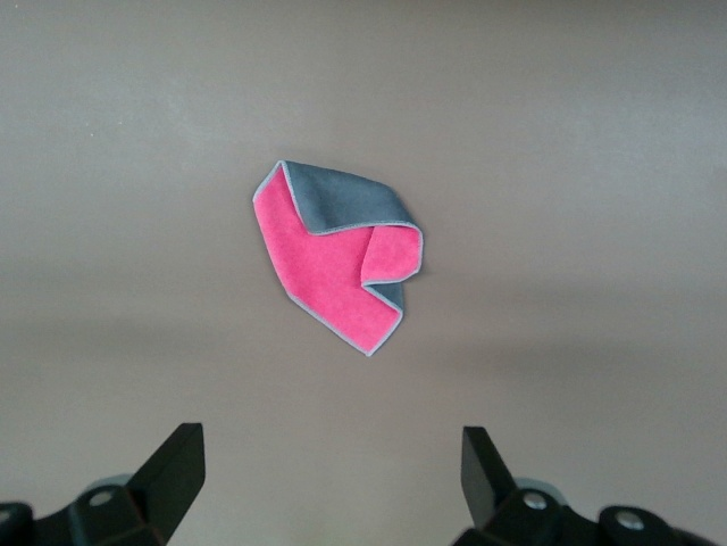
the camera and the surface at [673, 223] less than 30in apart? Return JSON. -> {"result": true}
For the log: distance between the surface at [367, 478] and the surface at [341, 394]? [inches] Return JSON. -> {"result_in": 5.3}
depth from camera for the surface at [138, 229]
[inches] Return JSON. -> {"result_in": 22.0}
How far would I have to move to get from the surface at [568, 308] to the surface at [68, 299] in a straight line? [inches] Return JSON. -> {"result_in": 25.9}
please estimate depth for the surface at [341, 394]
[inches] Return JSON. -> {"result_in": 23.5}
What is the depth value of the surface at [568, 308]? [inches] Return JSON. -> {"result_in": 22.3}
